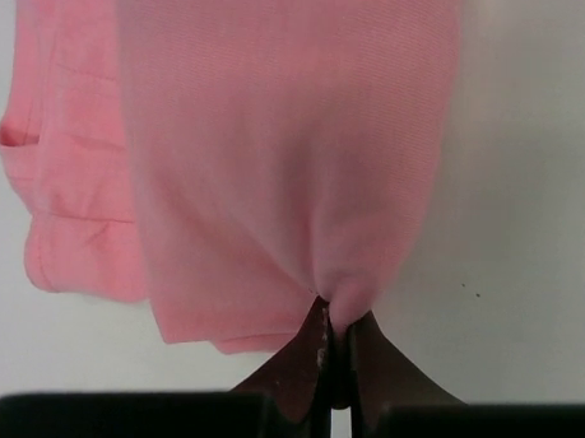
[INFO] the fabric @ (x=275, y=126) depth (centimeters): 13
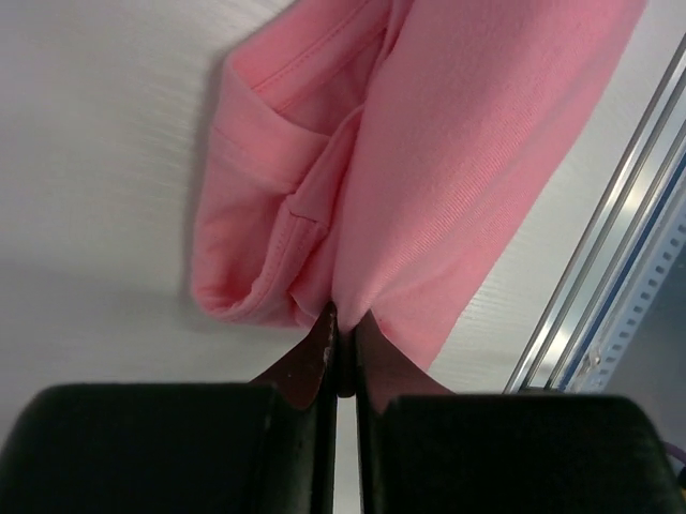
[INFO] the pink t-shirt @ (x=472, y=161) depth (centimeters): 13
